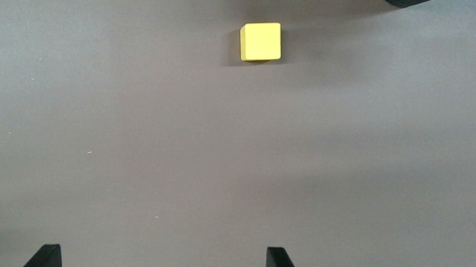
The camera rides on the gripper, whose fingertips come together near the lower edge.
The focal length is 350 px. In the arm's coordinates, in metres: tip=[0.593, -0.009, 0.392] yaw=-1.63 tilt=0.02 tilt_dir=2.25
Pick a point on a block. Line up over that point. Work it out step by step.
Block: at (260, 41)
Where the gripper would land: (184, 134)
Offset right in the picture ≈ 0.109 m
Offset up in the picture ≈ 0.137 m
Picture right, in the arm's axes = (cos(yaw), sin(yaw)) = (cos(-1.63), sin(-1.63)) = (-0.059, -0.998)
Picture up, in the arm's axes = (-sin(yaw), cos(yaw)) = (0.998, -0.059)
Move = offset right × picture right + offset up × picture up = 0.109 × (-0.059, -0.998) + 0.137 × (0.998, -0.059) = (0.130, -0.117) m
New position = tip + move = (0.593, -0.009) + (0.130, -0.117) = (0.723, -0.126) m
Distance to move = √(0.130² + (-0.117)²) = 0.175 m
Lined up before moving (within 0.02 m)? 0.175 ≥ 0.02, so no
